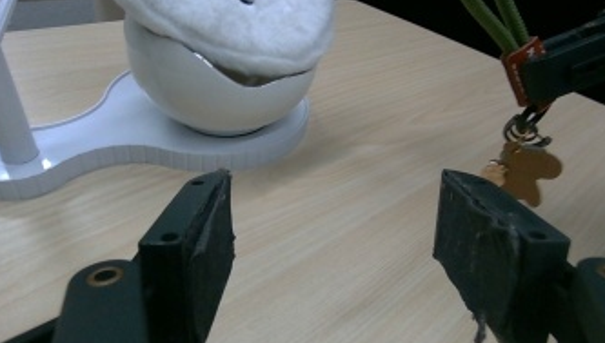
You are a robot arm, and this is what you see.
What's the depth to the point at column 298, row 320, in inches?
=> 7.8 in
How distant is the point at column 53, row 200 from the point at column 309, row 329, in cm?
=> 17.0 cm
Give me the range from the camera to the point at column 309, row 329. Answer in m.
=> 0.194 m
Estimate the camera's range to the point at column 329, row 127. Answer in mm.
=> 349 mm
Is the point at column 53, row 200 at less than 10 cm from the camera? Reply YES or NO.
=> NO
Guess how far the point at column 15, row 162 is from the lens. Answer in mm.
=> 236 mm
